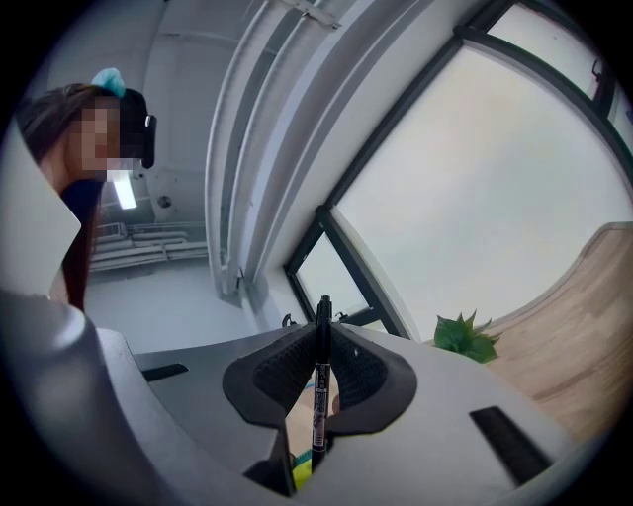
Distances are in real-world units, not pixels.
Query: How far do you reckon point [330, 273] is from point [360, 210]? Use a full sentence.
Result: The 3D distance between point [330, 273] and point [360, 210] comes to 58.2 centimeters.
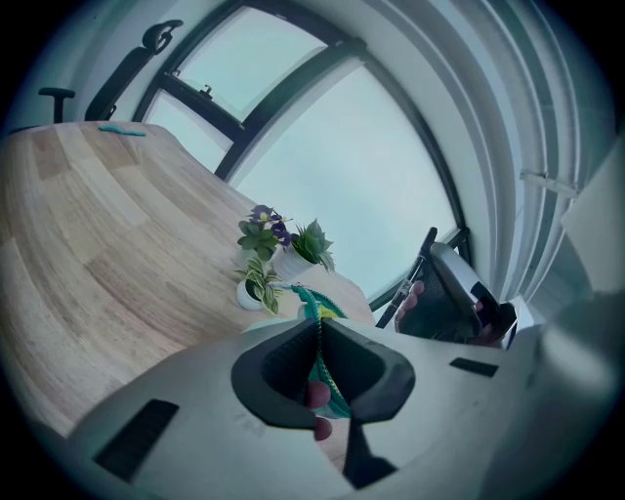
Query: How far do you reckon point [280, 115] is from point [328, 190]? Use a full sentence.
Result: The 3D distance between point [280, 115] and point [328, 190] comes to 52.8 centimeters.
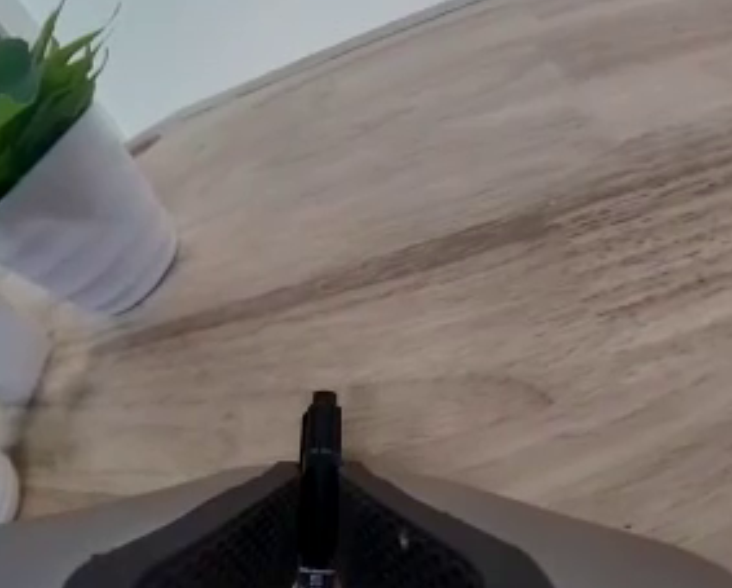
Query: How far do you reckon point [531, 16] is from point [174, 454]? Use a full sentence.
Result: The 3D distance between point [531, 16] and point [174, 454] comes to 35.3 centimeters.
